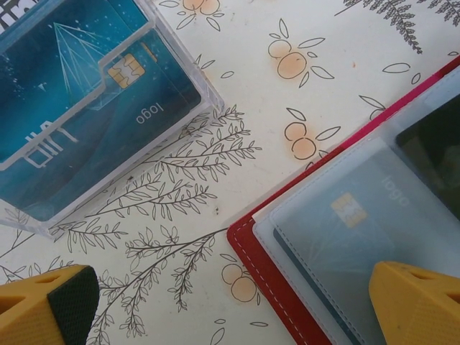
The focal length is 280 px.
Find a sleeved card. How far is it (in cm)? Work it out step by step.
Pixel: (350, 215)
Opposite edges: (313, 288), (435, 197)
Apparent span = √((435 - 313)² + (288 - 197)²) = 152 px
Real span ≈ 5.2 cm
Depth = focal length · real span / apparent span = 280 · 5.2 / 152 = 9.6 cm
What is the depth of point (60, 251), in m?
0.135
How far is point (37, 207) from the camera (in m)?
0.122
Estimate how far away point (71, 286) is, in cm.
8.1
